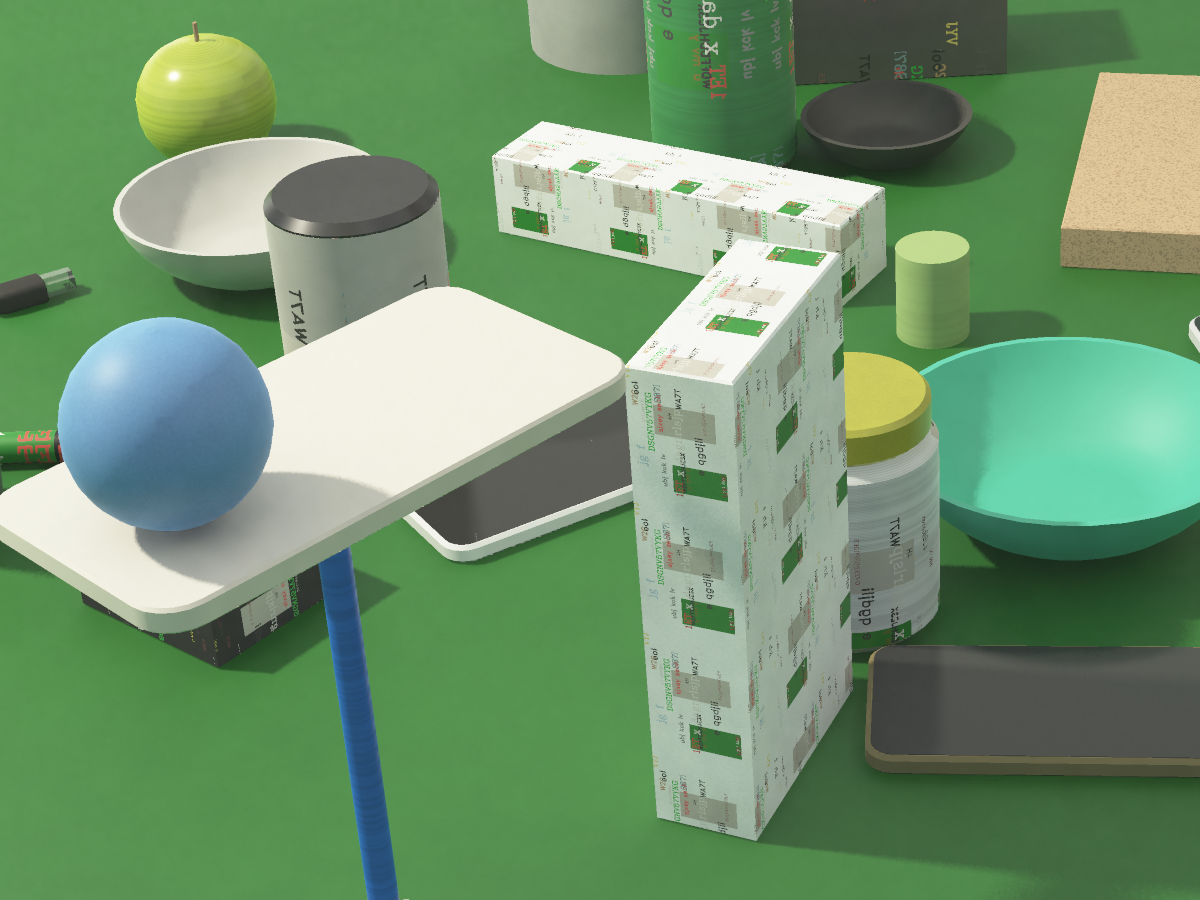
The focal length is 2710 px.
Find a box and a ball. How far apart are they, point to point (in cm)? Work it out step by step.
Box: pixel (679, 203), depth ≈ 127.0 cm
Ball: pixel (165, 424), depth ≈ 69.4 cm
Offset across the image ≈ 18.4 cm
Depth offset = 127.0 - 69.4 = 57.6 cm
Total distance = √(offset across the image² + depth offset²) = √(18.4² + 57.6²) = 60.5 cm
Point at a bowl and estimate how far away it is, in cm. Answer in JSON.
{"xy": [1067, 445], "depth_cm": 111.7}
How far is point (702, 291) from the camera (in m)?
0.883
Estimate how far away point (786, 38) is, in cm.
134.6
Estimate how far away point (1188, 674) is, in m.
0.972
